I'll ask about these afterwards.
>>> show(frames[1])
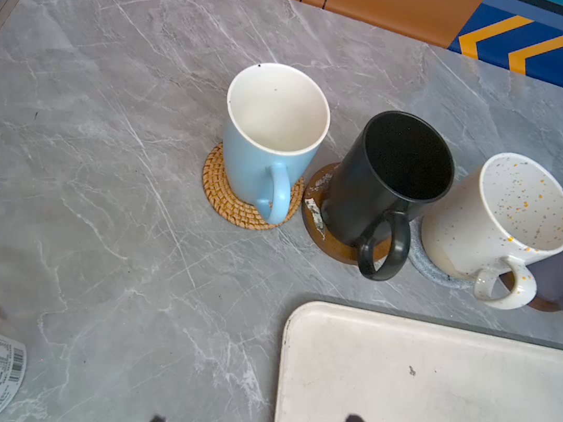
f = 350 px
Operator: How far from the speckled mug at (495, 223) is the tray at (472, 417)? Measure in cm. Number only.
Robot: 16.9
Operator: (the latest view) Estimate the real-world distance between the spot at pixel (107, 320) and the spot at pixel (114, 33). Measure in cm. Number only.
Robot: 31.6
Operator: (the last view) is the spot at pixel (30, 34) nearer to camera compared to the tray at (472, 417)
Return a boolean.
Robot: false
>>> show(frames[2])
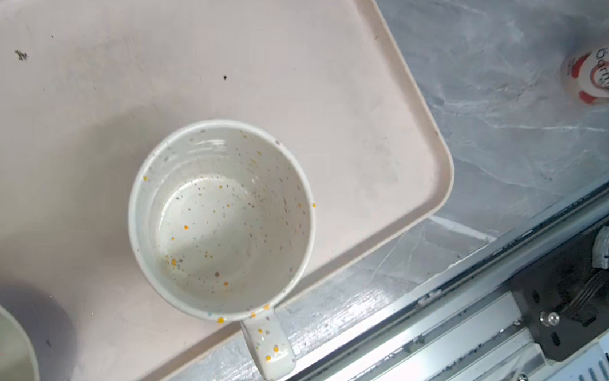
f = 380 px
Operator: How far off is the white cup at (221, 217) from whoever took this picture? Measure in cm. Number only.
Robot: 26.2
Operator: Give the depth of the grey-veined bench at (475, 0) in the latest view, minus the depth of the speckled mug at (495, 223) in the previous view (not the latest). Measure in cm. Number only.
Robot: 7.8
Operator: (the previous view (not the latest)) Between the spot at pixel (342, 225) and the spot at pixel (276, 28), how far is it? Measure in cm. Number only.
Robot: 28.7
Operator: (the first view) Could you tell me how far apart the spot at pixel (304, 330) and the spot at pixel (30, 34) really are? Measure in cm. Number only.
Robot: 42.1
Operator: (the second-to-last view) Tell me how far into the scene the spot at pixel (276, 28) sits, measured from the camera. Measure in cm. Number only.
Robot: 48.3
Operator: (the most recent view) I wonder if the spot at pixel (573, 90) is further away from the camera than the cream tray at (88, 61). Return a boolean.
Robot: true
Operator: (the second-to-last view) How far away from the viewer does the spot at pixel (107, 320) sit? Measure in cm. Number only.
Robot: 28.1
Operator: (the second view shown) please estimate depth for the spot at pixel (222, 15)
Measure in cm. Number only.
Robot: 29.1
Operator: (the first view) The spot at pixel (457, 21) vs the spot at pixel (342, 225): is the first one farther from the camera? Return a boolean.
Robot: true
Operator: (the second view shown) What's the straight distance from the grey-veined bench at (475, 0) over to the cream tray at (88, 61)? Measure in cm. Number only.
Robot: 32.2
